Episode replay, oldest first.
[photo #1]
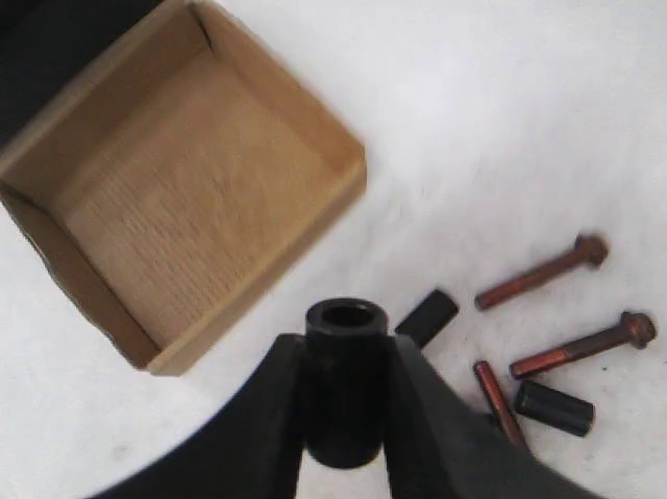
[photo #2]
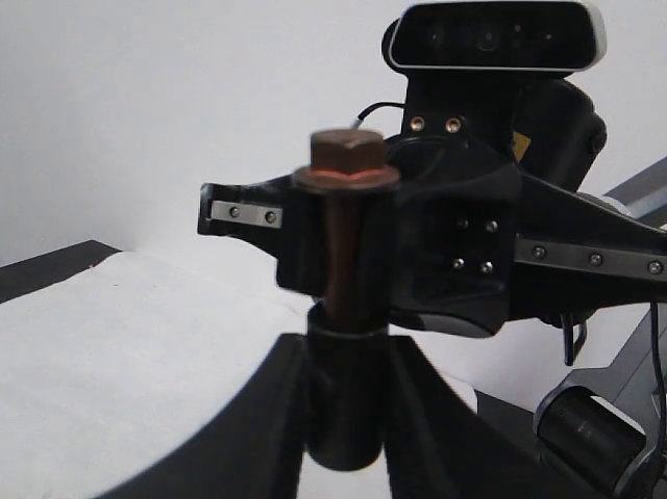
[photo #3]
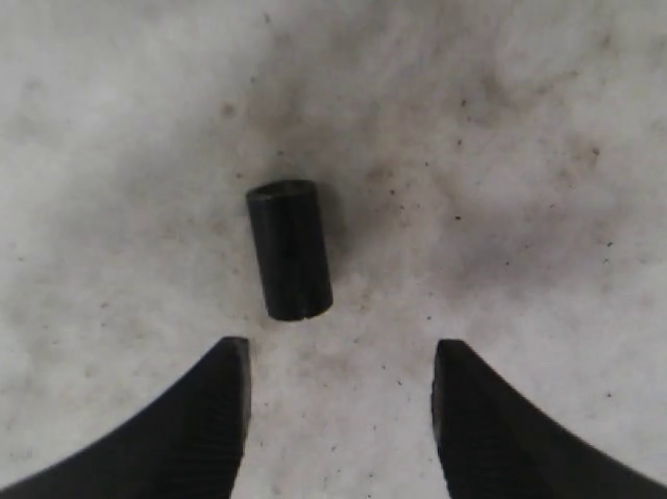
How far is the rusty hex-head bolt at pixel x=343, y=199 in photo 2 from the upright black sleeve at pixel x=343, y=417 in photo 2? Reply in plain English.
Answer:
Best guess: 4.5 centimetres.
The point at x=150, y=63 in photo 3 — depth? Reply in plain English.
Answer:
12.7 centimetres or so.
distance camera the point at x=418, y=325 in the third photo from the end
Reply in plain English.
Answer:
27.2 centimetres, roughly.
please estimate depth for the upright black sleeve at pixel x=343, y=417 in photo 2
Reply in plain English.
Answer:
Looks like 10.4 centimetres.
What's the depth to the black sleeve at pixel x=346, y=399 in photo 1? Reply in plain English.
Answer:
9.8 centimetres, roughly.
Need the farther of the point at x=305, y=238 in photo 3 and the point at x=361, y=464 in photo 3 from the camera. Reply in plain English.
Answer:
The point at x=361, y=464 in photo 3 lies farther out.
